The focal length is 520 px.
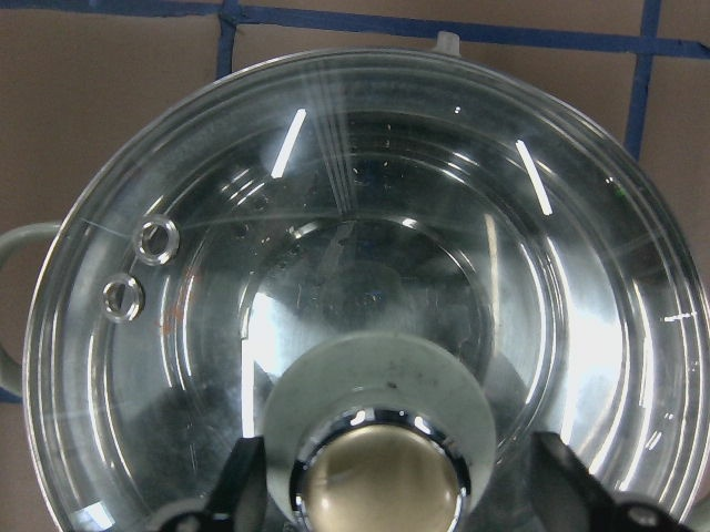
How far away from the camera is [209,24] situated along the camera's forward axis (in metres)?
0.292

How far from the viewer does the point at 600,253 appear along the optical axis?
0.637 feet

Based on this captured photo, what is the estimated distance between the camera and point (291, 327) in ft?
0.865

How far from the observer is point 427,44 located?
294mm

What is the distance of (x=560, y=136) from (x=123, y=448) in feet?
0.649

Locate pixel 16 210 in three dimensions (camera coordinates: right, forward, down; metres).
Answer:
(-0.203, 0.306, -0.034)

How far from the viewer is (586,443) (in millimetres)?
214

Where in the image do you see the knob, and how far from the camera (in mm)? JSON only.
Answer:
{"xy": [382, 488], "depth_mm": 123}

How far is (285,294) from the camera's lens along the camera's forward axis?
262 mm

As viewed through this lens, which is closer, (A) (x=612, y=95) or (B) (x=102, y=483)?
(B) (x=102, y=483)

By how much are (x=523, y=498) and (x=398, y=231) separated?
0.452 feet

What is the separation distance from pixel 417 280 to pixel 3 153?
253 millimetres

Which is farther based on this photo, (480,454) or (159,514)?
(480,454)

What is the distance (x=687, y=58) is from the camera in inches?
11.48

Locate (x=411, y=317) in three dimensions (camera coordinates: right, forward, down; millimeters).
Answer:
(28, 269, 26)

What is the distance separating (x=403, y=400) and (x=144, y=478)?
12.9 cm

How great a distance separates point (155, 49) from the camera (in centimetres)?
29.4

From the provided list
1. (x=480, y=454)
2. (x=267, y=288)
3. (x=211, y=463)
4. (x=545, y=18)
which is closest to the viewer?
(x=480, y=454)
